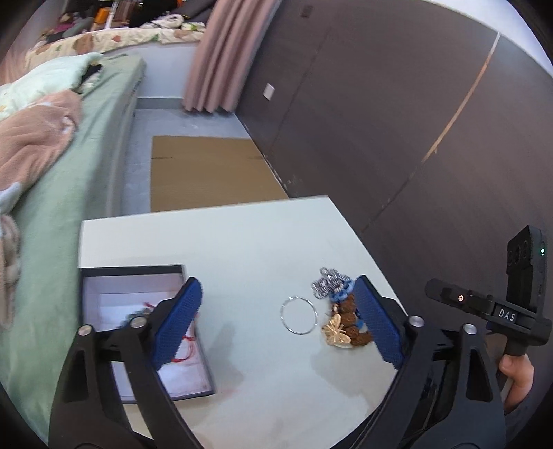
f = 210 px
Q: Estimate the distance from the camera to the open box at column 115, row 294. Report lengths in centimetres. Digits only.
A: 17.0
Q: Taking depth into account, what's the distance between the spot at pixel column 168, row 227 and the spot at pixel column 305, row 106 (centimetres)? Digits only.
A: 96.1
Q: How much distance separates the camera from the spot at pixel column 305, row 106 (centimetres)? Digits only.
A: 96.1
Q: Estimate the camera's range to the spot at pixel column 455, row 177. Report lengths in centimetres. Digits only.
A: 45.9
Q: Depth estimate for the spot at pixel column 323, row 395, please. Report lengths in centimetres. Digits only.
A: 18.3
Q: What's the distance to the spot at pixel column 168, row 227 from the camera position (centimetres)? Digits only.
A: 25.7
Q: Find the depth of the spot at pixel column 143, row 72. Report lengths in centimetres. Digits only.
A: 97.5
